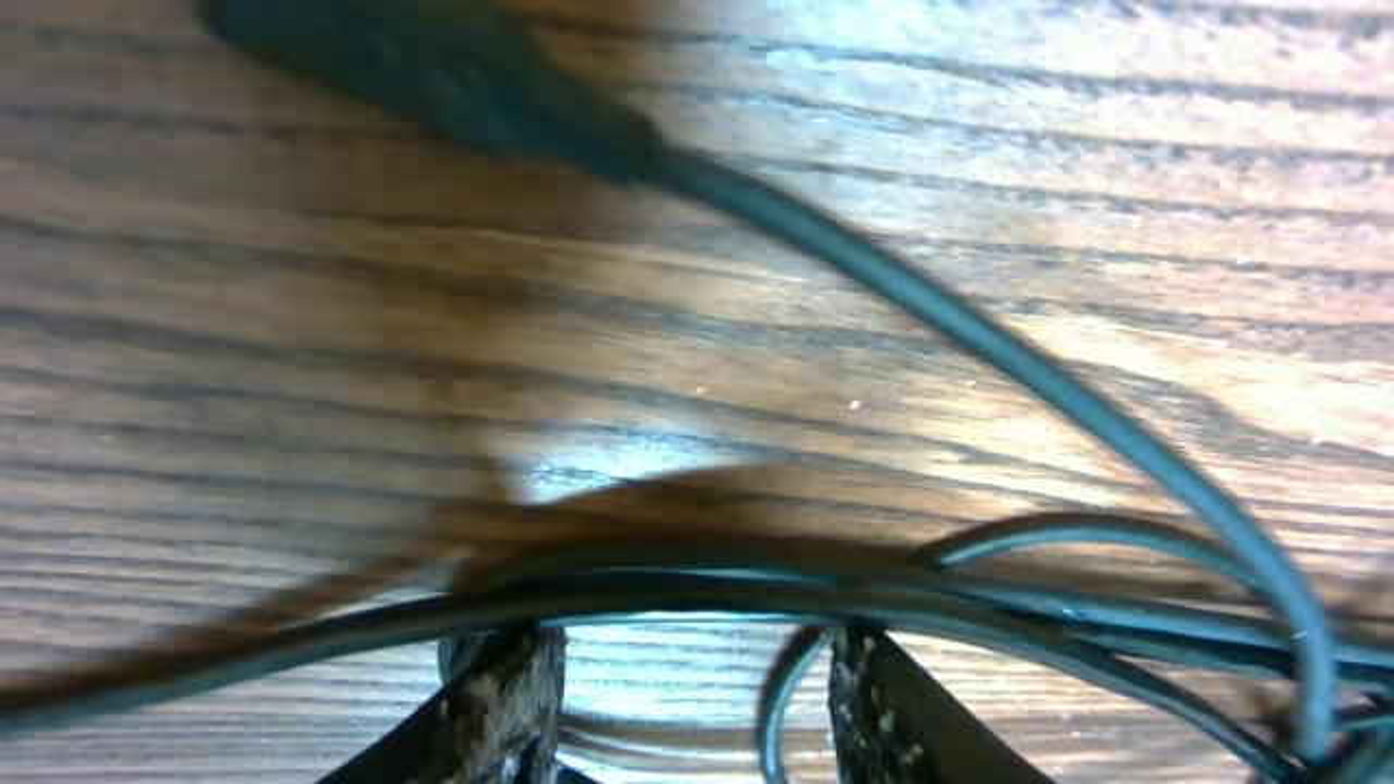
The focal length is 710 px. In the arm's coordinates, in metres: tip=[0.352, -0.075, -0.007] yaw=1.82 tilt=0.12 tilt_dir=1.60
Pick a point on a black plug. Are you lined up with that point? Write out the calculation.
Black plug: at (438, 57)
Going straight down, the gripper lands at: (689, 624)
Gap right in the picture ≈ -0.022 m
Gap up in the picture ≈ 0.071 m
Picture right, in the arm's axes = (cos(yaw), sin(yaw)) = (cos(1.82), sin(1.82)) = (-0.247, 0.969)
Picture up, in the arm's axes = (-sin(yaw), cos(yaw)) = (-0.969, -0.247)
Move = gap right × picture right + gap up × picture up = -0.022 × (-0.247, 0.969) + 0.071 × (-0.969, -0.247) = (-0.063, -0.039) m
Goal = tip + move = (0.352, -0.075) + (-0.063, -0.039) = (0.289, -0.114) m
Distance to move = √((-0.063)² + (-0.039)²) = 0.074 m
Lined up (within 0.02 m)? 0.074 ≥ 0.02, so no
